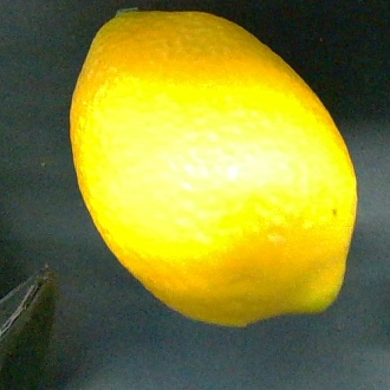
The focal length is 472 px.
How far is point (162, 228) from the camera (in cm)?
9.4
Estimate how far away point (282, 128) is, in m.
0.094
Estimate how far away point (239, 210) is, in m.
0.090
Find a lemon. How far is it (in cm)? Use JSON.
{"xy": [211, 166], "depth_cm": 9.1}
